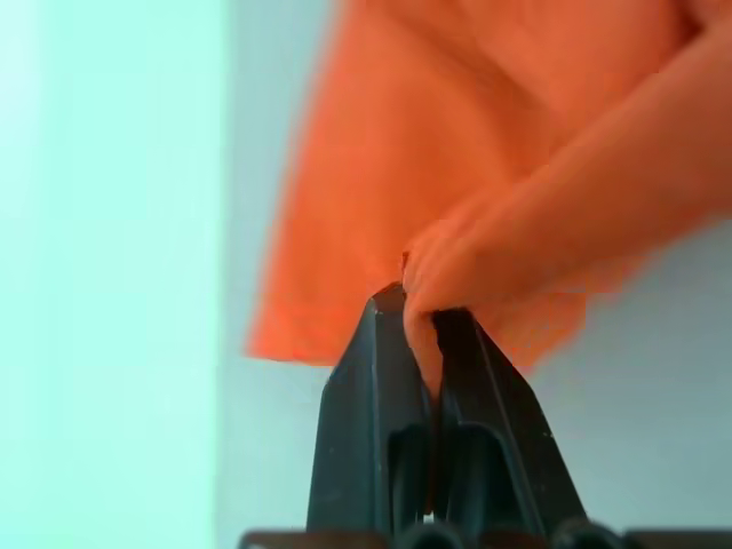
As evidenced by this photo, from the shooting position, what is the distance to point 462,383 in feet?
0.208

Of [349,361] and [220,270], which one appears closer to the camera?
[349,361]

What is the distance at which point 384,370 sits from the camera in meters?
0.064

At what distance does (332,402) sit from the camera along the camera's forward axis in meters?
0.064

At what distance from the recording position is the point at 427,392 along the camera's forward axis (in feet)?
0.209

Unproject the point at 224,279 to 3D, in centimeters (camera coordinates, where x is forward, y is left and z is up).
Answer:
(29.5, 9.1, -0.4)

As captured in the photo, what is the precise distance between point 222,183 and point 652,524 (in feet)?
0.914

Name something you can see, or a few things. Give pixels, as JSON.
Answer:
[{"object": "shorts", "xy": [480, 172]}]

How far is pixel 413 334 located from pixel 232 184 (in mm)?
248

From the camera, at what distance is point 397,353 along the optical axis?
0.217ft

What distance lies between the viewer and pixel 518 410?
0.205 feet

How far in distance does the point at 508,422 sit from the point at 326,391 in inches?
1.01

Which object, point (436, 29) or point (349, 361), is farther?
point (436, 29)

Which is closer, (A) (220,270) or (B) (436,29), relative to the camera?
(B) (436,29)

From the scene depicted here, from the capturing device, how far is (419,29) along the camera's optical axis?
159 millimetres

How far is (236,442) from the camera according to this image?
0.960 feet

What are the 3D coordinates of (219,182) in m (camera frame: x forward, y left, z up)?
(0.298, 0.096, 0.061)

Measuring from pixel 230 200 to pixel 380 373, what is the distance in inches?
9.91
